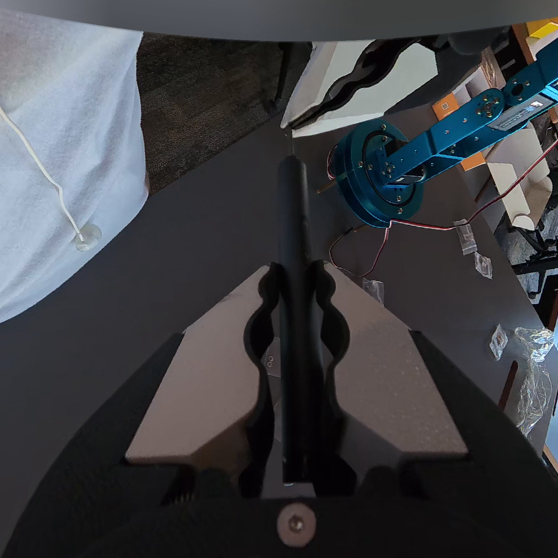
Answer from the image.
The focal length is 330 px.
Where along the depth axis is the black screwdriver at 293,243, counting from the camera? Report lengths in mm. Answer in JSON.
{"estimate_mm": 151}
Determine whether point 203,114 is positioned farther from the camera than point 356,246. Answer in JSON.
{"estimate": true}
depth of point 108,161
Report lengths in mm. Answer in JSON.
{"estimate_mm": 231}
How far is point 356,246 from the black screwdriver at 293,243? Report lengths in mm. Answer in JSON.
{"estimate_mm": 301}
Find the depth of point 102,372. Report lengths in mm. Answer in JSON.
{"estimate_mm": 269}
